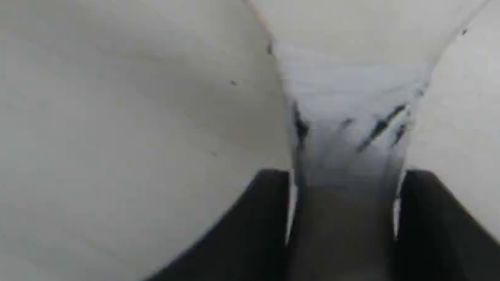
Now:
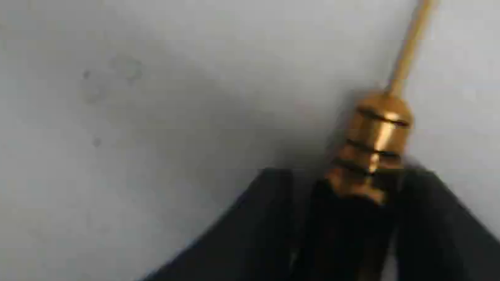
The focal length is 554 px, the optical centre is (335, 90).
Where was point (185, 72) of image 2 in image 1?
out of view
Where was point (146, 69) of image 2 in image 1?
out of view
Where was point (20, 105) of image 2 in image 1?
out of view
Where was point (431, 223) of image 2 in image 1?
on the gripper
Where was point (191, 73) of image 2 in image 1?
out of view
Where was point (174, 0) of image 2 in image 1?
out of view
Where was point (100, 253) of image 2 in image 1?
out of view
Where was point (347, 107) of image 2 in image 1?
out of view
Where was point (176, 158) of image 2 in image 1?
out of view
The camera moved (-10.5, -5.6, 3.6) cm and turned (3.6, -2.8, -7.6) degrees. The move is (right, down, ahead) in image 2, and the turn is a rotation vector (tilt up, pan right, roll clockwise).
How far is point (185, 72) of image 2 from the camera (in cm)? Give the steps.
In image 1: out of view, so can't triangulate
Estimated depth: about 11.3 cm
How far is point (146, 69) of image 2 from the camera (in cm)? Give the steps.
In image 1: out of view, so can't triangulate
Estimated depth: about 11.3 cm
